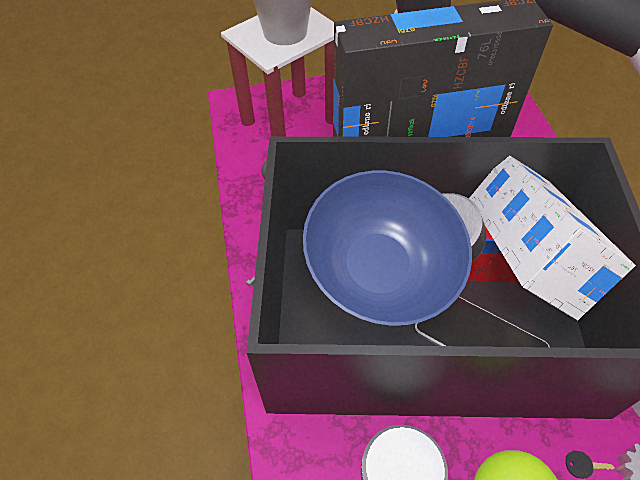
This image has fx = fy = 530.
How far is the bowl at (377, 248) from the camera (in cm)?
51.7
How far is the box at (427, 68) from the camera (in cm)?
57.2
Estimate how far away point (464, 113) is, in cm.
60.5
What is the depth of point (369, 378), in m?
0.494
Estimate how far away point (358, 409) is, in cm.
57.1
